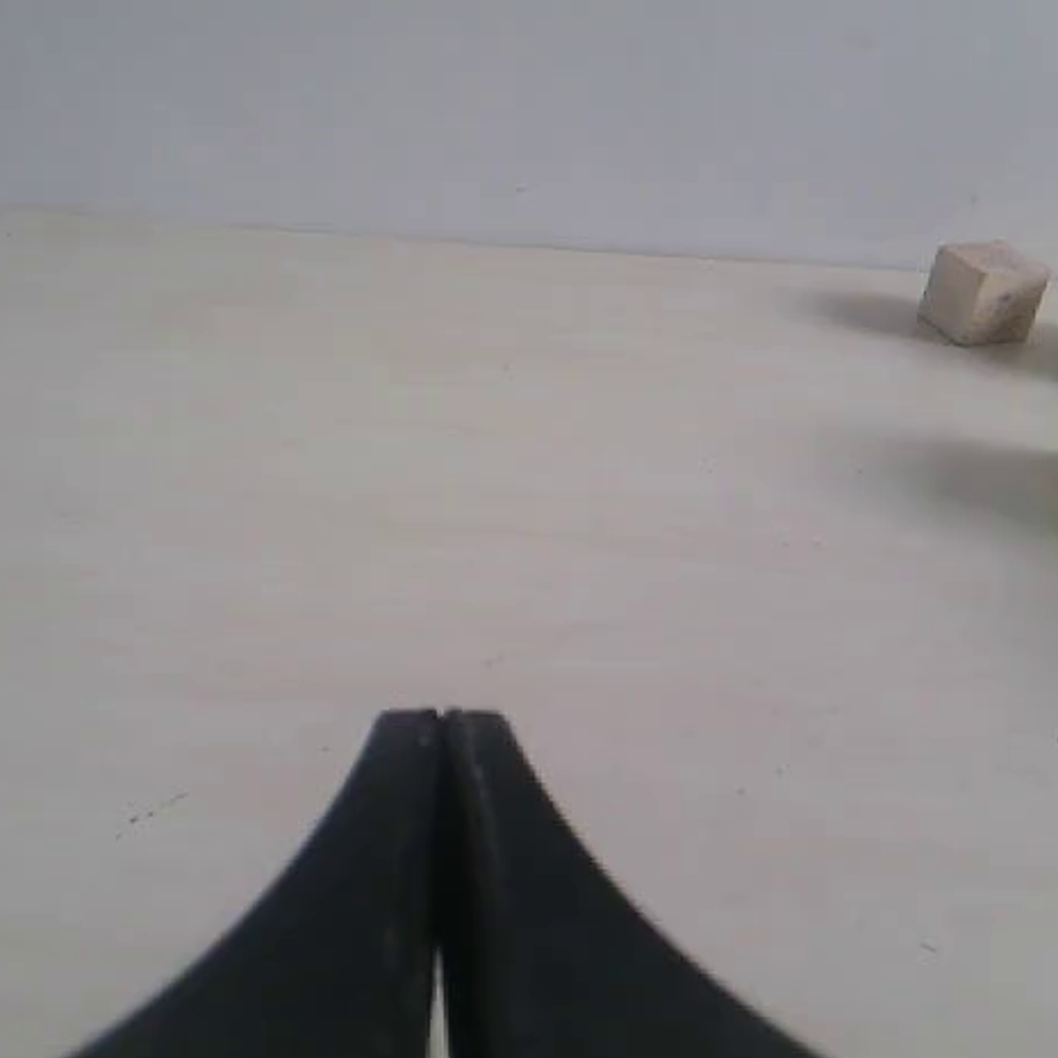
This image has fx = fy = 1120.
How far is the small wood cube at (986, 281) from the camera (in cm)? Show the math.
Real size ≈ 5.6 cm
Edges: (963, 345), (1001, 243)
Size in the image = √((1001 - 963)² + (345 - 243)²) = 109 px
Depth = focal length × real size / size in the image = 1120 × 5.6 / 109 = 57.5 cm
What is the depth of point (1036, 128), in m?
0.608
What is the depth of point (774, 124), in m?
0.619
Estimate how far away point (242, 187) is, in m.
0.671
